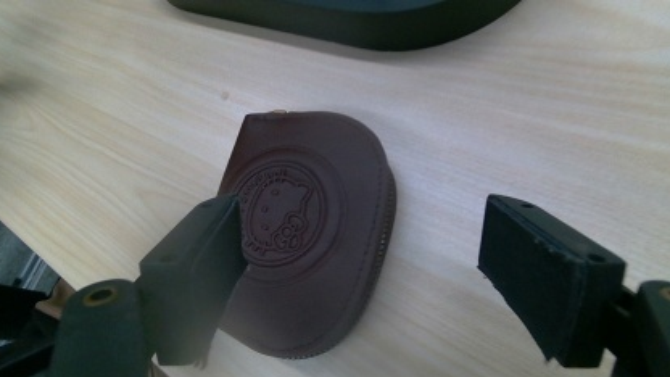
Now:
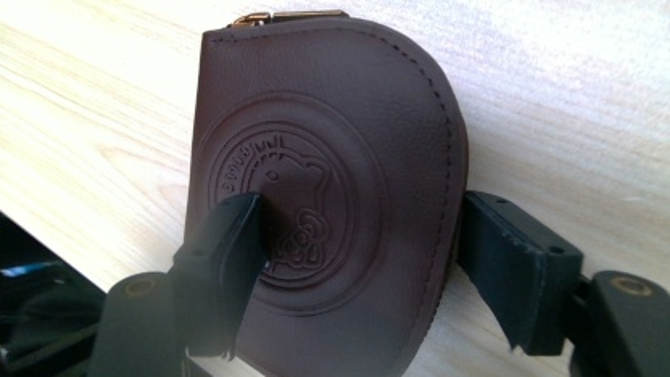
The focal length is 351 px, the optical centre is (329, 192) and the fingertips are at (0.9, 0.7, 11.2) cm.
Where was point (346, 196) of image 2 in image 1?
[320, 204]
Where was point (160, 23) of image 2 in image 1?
[214, 116]
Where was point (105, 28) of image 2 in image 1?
[172, 115]
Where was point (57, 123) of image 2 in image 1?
[108, 173]
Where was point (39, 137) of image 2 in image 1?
[87, 182]
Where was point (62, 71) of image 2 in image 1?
[127, 139]
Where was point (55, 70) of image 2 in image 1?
[122, 137]
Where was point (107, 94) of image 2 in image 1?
[158, 155]
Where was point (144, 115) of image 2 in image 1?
[183, 170]
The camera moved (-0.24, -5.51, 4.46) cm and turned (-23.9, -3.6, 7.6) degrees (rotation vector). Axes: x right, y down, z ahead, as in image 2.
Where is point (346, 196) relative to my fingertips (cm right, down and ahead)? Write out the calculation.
In image 1: (320, 204)
Lens distortion: small
Without the rotation = (320, 204) rotated by (23.9, 3.6, -7.6) degrees = (334, 51)
Shift in y = 51 − 196 = -145 px
Pixels from centre = 51 − 192 = -141 px
Depth = (focal length × move down − pixels from centre × move ahead) ÷ shift = (351 × (-5.51) − (-141) × 4.46) ÷ (-145) = (-1934.01 − (-628.86)) ÷ (-145) = -1305.15 ÷ (-145) = 9.0 cm
Right of the camera = (x − centre x) × depth ÷ focal length = (346 − 329) × 9.0 ÷ 351 = 0.4 cm
Down from the camera = (y − centre y) × depth ÷ focal length = (196 − 192) × 9.0 ÷ 351 = 0.1 cm
Offset = (right, down, depth) − fingertips = (0.4, 0.1, 9.0) − (0.9, 0.7, 11.2) = (-0.5, -0.6, -2.2) cm
Between the fingers? maybe
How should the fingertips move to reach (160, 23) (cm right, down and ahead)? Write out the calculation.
In image 1: (214, 116)
Lens distortion: small
Without the rotation = (214, 116) rotated by (23.9, 3.6, -7.6) degrees = (197, -40)
Shift in y = -40 − 23 = -63 px
Pixels from centre = -40 − 192 = -232 px
Depth = (focal length × move down − pixels from centre × move ahead) ÷ shift = (351 × (-5.51) − (-232) × 4.46) ÷ (-63) = (-1934.01 − (-1034.72)) ÷ (-63) = -899.29 ÷ (-63) = 14.3 cm
Right of the camera ≈ -7.0 cm
Down from the camera ≈ -7.0 cm
Offset = (right, down, depth) − fingertips = (-7.0, -7.0, 14.3) − (0.9, 0.7, 11.2) = (-7.9, -7.7, 3.1) cm
Between the fingers? no
